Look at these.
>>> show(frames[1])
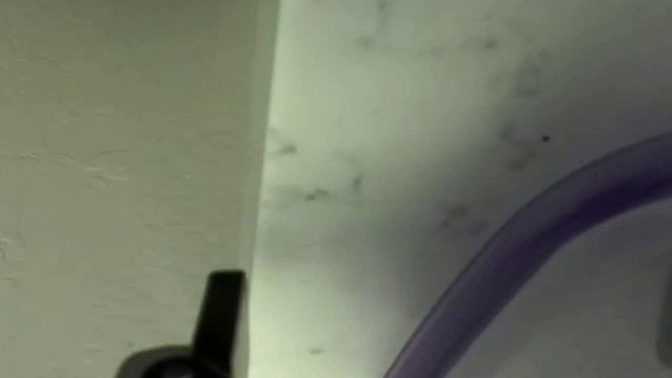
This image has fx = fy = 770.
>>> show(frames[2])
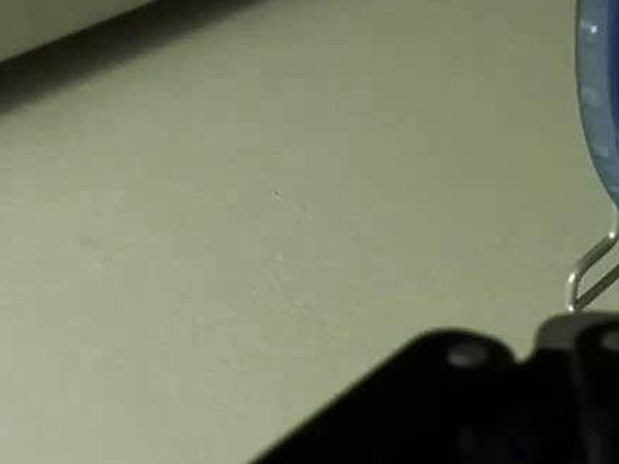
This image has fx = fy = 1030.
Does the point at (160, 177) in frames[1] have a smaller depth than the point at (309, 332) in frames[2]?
Yes

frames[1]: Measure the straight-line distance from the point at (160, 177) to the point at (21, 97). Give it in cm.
~9.7 cm

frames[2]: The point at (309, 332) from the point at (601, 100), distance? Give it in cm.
~32.9 cm

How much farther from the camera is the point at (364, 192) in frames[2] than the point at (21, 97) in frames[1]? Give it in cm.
27.3 cm

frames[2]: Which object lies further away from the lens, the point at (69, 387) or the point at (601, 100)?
The point at (69, 387)

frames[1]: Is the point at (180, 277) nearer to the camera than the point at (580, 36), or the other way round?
The point at (580, 36)

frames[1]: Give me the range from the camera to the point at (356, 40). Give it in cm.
~15.1 cm

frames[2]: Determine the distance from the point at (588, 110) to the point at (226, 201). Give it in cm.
~41.1 cm

